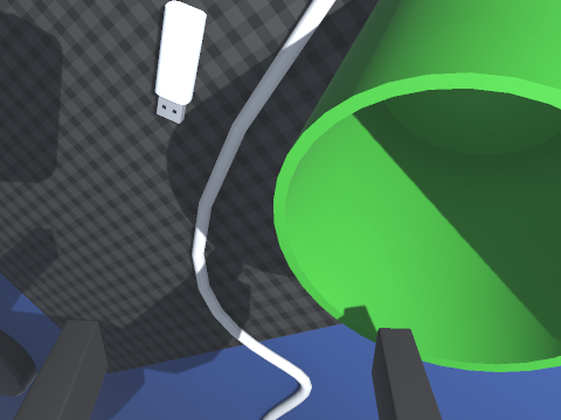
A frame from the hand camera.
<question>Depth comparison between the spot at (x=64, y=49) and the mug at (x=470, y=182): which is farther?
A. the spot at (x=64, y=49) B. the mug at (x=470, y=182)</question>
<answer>A.</answer>
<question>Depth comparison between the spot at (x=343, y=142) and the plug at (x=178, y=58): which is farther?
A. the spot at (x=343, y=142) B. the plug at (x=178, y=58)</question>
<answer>B.</answer>
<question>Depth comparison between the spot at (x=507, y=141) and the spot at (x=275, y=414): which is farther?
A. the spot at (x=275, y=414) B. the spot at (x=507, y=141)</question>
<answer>A.</answer>
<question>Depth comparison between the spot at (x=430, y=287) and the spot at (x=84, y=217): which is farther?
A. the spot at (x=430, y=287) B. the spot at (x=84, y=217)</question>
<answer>B.</answer>
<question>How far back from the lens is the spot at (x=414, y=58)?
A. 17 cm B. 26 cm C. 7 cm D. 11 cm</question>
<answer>D.</answer>
